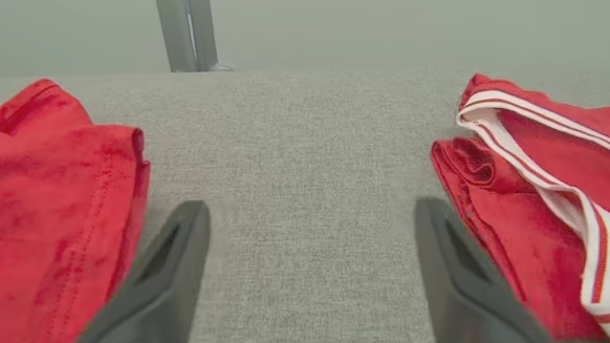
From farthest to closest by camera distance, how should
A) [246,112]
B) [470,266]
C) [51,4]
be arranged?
[51,4] > [246,112] > [470,266]

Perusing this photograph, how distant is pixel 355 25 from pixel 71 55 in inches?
15.01

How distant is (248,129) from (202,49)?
1.310ft

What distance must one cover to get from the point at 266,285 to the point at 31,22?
591 millimetres

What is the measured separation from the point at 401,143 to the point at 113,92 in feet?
0.715

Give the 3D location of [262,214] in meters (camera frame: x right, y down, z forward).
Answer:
(-0.022, 0.023, 0.265)

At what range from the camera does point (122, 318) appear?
0.249ft

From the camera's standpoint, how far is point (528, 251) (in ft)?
0.744

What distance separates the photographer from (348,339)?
0.685 ft

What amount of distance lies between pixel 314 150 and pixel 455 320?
22.7 centimetres

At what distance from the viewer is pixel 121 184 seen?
24.9 centimetres

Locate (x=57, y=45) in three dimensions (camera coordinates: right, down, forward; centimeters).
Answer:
(-32.9, -16.6, 67.3)

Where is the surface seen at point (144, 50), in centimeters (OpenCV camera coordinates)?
(-21.6, -16.1, 68.5)

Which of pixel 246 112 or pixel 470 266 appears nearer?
pixel 470 266

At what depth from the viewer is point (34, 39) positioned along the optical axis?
665 millimetres

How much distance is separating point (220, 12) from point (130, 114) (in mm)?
353

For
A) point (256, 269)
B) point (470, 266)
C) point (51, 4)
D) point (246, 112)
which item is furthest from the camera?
point (51, 4)

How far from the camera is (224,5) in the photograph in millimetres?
658

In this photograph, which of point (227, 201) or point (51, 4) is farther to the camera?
point (51, 4)

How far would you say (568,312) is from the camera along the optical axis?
0.684ft

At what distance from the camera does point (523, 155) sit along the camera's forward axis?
0.277 metres

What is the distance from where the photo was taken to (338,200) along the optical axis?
0.896ft

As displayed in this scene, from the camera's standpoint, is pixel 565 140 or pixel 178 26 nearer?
pixel 565 140
